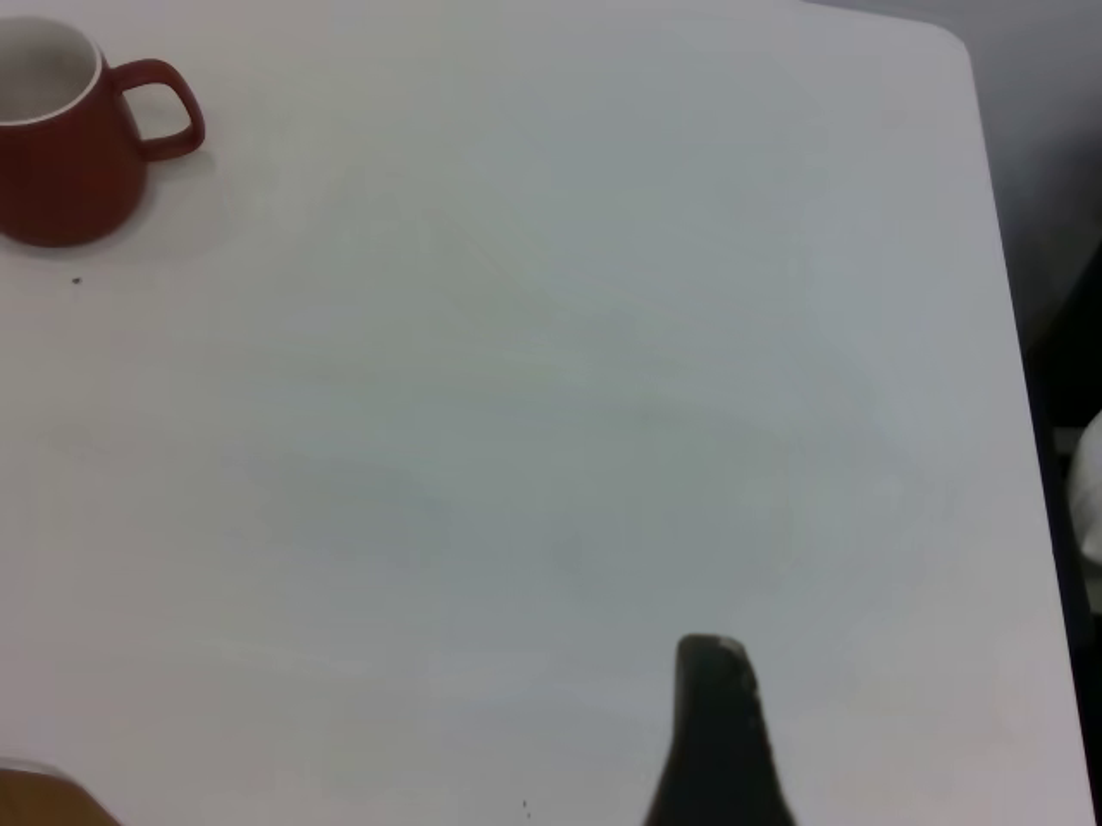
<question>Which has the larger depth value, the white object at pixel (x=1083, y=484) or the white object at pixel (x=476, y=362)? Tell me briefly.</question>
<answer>It's the white object at pixel (x=1083, y=484).</answer>
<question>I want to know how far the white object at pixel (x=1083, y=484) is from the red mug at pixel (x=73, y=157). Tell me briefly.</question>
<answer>About 61.5 centimeters, straight-line.</answer>
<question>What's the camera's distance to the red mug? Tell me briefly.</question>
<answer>Somewhere near 49.7 centimeters.</answer>
